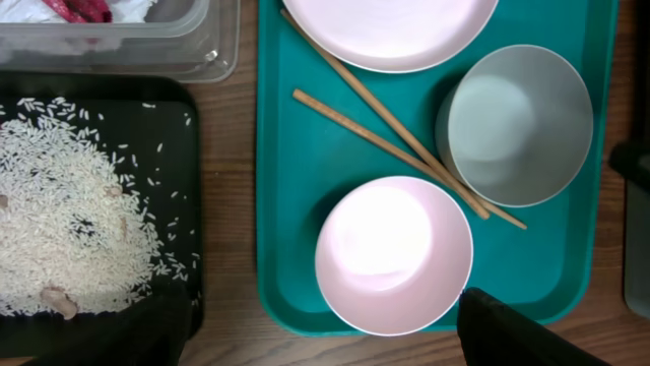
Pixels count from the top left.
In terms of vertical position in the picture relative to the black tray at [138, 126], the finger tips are further down.
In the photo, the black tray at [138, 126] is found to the left of the gripper.
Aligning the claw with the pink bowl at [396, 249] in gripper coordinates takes 6.2 cm right and 10.4 cm down.
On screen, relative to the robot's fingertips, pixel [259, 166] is higher.
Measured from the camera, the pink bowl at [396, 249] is 28.6 cm away.
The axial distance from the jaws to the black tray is 17.6 cm.
